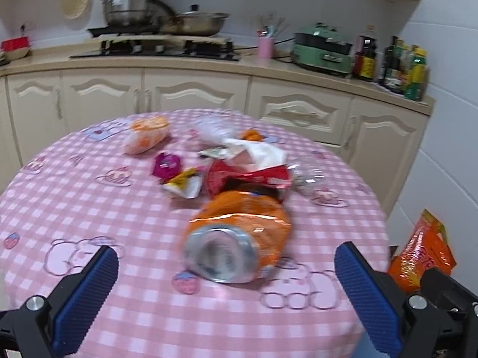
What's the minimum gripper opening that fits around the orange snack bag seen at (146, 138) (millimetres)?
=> 50 mm
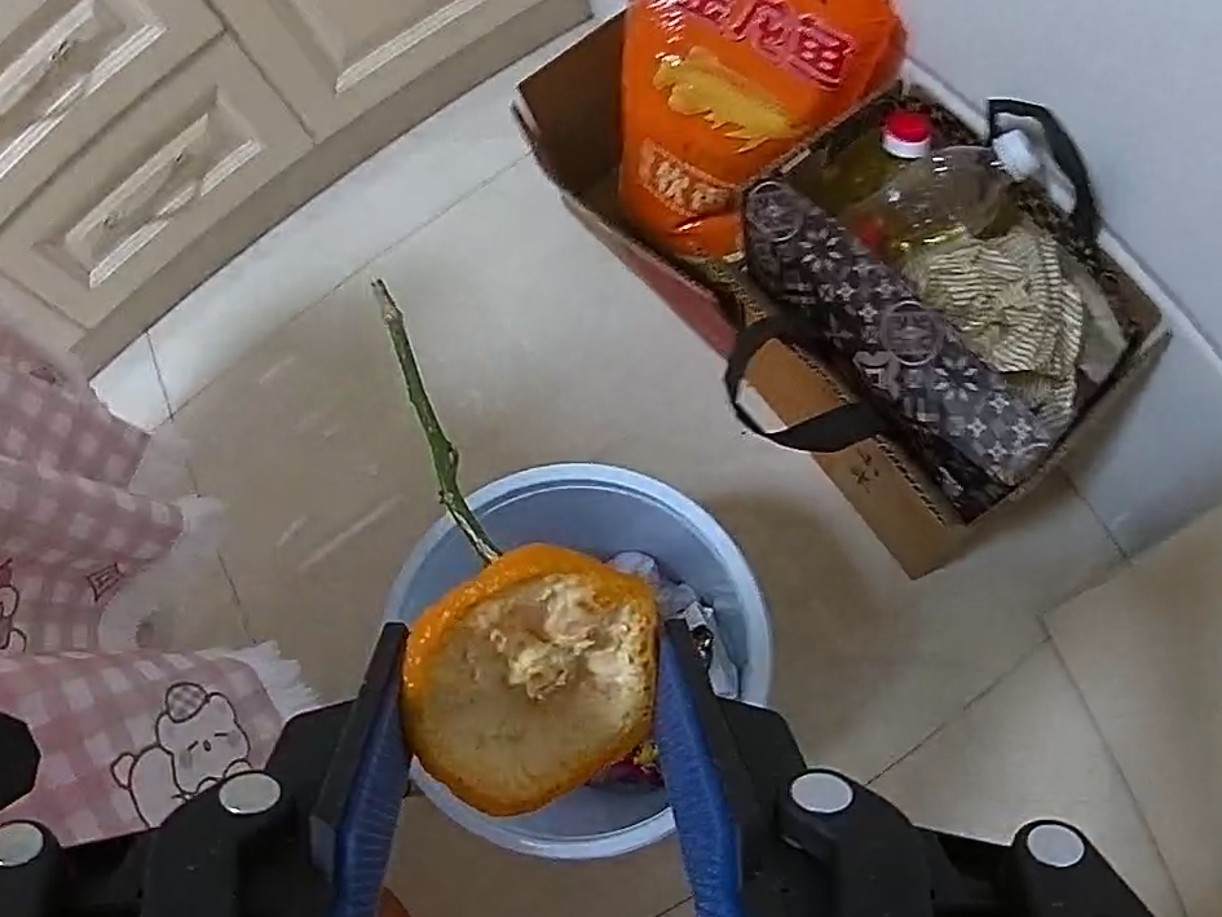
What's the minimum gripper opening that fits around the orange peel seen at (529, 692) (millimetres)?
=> 41 mm
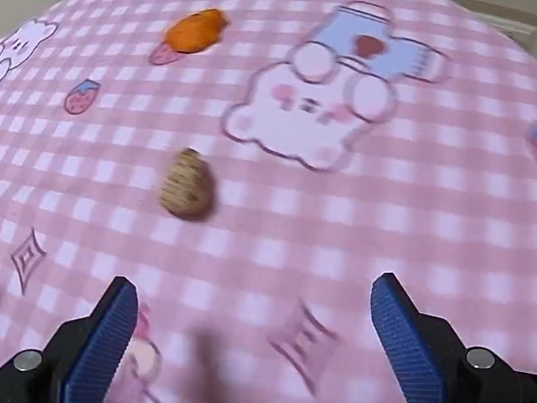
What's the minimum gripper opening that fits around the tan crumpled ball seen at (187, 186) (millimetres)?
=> 25 mm
